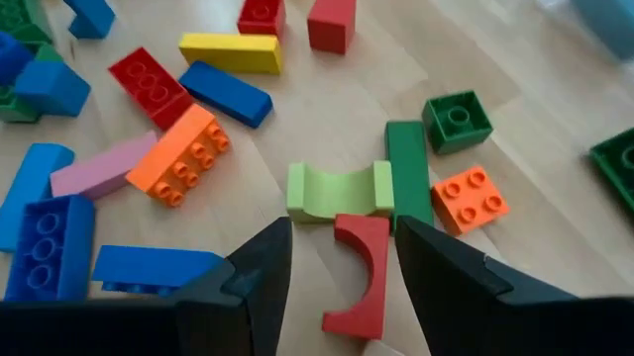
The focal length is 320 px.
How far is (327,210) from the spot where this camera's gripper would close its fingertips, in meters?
0.088

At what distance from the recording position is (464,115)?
0.205 meters

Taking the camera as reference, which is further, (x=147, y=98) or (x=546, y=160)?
(x=147, y=98)

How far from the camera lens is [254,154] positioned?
0.230m

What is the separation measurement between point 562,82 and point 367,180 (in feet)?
0.554

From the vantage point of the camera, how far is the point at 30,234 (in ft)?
0.655

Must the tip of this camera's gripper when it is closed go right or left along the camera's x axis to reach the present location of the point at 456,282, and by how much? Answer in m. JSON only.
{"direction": "right", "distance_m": 0.020}

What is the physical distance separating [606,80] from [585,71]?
0.57 inches

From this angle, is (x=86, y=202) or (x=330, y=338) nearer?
(x=330, y=338)

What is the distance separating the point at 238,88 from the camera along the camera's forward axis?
0.776 ft

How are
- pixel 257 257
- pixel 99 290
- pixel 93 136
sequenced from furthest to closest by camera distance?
pixel 93 136
pixel 99 290
pixel 257 257

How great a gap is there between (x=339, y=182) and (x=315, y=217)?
1.09 inches

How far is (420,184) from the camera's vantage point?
196mm

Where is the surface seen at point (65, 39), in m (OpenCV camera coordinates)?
(-0.231, -0.128, 0.290)

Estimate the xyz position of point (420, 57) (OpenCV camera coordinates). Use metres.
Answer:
(0.080, -0.095, 0.250)

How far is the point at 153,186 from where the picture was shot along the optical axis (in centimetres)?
19.2

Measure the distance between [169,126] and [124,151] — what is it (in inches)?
1.41

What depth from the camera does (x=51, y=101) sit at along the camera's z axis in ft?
0.778

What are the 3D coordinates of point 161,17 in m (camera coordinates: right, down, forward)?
(-0.143, -0.148, 0.292)

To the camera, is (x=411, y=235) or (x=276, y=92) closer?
(x=411, y=235)

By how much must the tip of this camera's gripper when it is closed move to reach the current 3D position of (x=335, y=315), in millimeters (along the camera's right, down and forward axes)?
(-2, 49, 49)

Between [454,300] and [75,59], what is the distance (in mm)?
346

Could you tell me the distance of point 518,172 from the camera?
8.22 inches

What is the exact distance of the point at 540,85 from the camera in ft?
0.762

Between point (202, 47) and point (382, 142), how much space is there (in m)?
0.152

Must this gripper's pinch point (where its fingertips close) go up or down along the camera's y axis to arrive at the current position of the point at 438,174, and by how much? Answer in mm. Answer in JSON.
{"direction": "up", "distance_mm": 22}

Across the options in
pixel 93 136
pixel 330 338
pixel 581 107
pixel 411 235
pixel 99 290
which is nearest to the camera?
pixel 411 235
